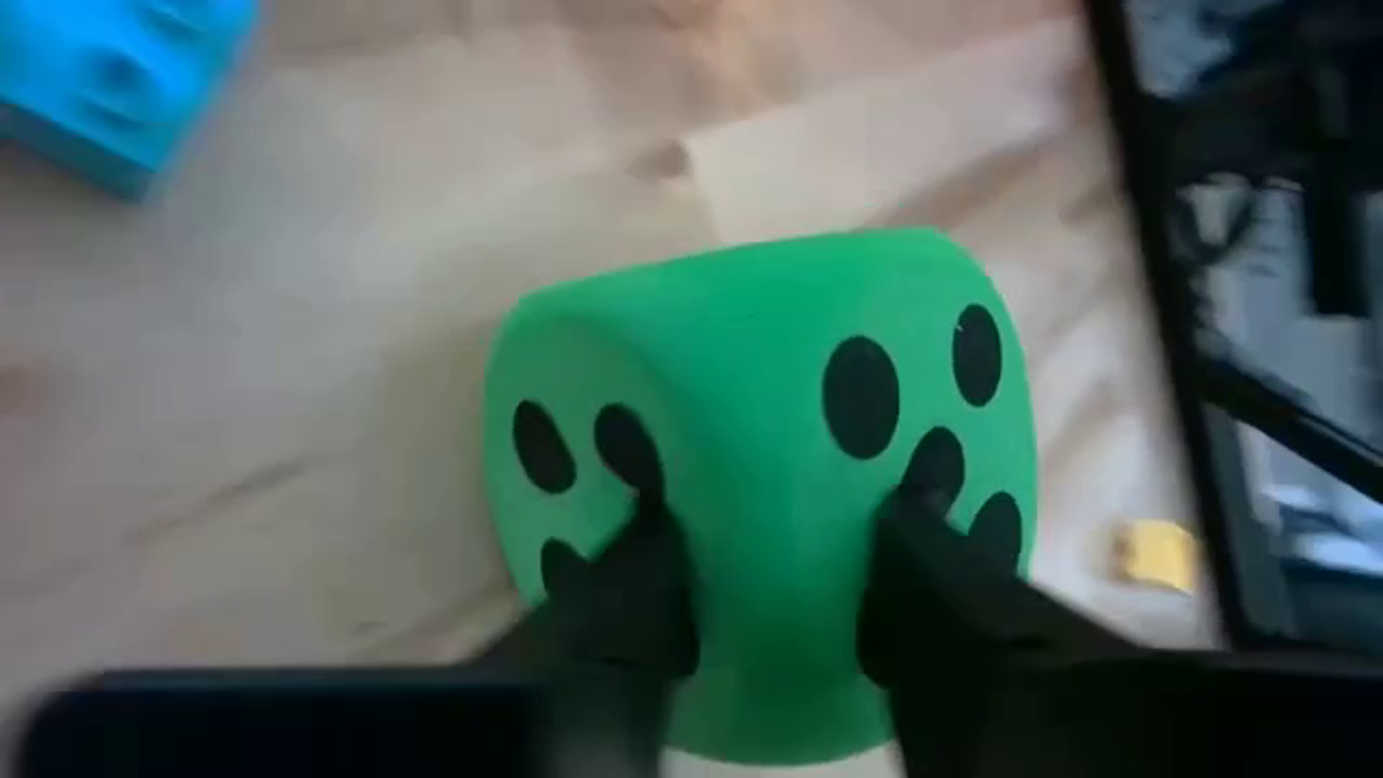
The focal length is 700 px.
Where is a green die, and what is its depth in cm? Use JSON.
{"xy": [766, 379], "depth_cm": 8.3}
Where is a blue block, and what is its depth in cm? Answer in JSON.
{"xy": [113, 63], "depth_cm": 9.1}
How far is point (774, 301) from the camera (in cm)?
8.7
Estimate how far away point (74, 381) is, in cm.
10.2
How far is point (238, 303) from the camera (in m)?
0.12
